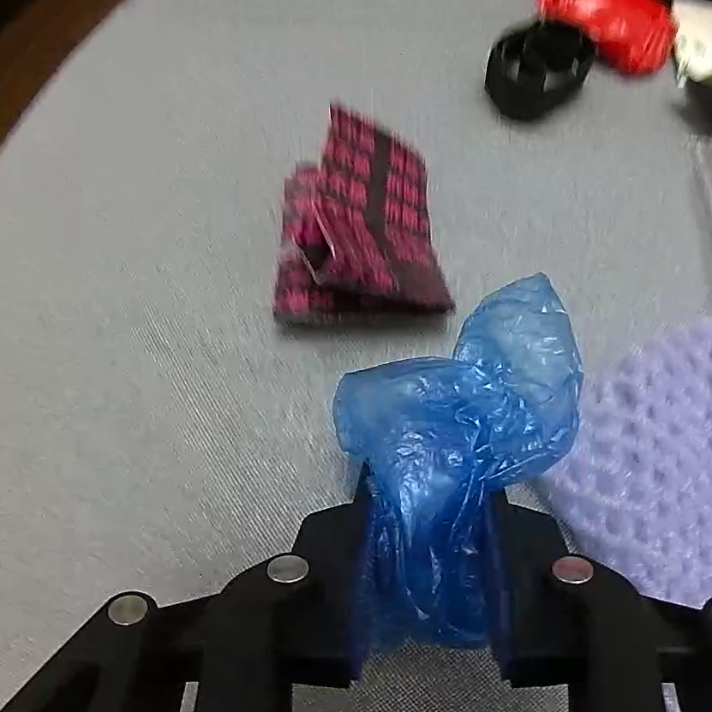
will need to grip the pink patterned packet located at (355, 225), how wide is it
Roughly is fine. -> 5 cm
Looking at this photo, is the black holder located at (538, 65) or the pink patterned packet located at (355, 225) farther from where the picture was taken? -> the black holder
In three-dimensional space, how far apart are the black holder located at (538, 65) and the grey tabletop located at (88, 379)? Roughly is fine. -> 22 cm
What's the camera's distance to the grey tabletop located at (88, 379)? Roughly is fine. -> 15 cm
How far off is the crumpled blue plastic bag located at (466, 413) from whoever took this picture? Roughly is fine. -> 11 cm
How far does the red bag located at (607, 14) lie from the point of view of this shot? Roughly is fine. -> 23 cm
